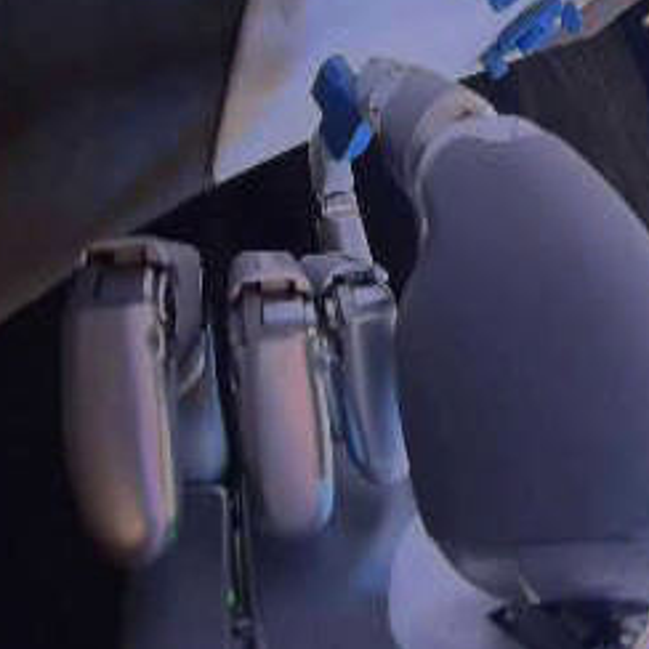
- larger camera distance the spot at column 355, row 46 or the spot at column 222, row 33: the spot at column 355, row 46
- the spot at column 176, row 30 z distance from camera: 8.9 centimetres
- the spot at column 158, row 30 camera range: 8.5 centimetres
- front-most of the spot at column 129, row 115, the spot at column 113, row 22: the spot at column 113, row 22
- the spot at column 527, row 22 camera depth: 18.6 centimetres
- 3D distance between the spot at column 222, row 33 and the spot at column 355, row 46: 5.2 centimetres
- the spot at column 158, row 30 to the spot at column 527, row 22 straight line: 24.2 centimetres
